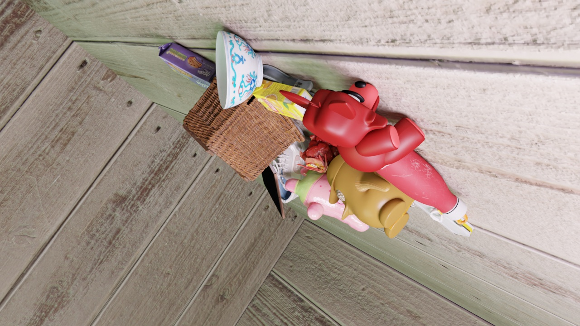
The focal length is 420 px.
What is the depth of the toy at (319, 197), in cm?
106.4
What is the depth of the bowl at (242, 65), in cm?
79.6
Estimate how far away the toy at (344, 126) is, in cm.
64.9
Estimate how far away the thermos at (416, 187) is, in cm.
78.1
